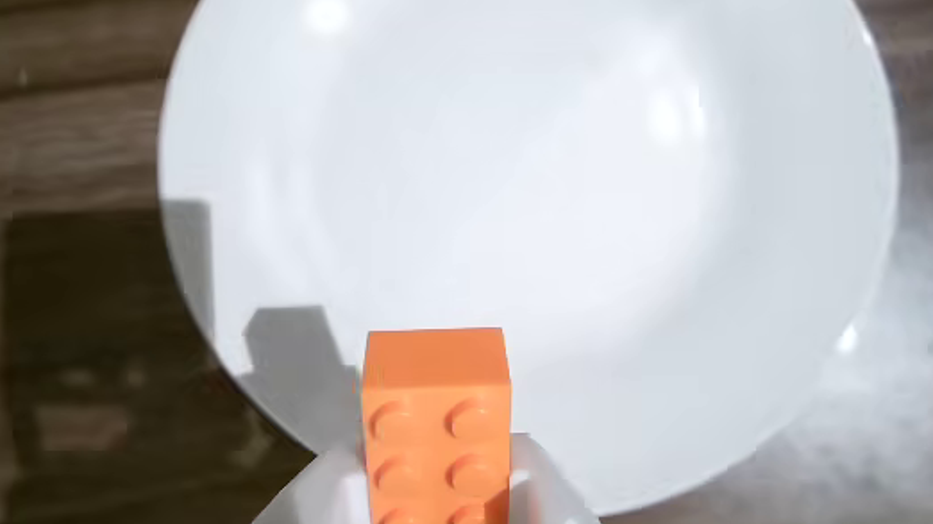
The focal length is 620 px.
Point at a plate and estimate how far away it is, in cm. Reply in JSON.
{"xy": [613, 34], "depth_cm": 17.5}
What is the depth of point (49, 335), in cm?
17.8
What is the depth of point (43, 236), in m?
0.184
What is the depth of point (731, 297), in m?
0.153
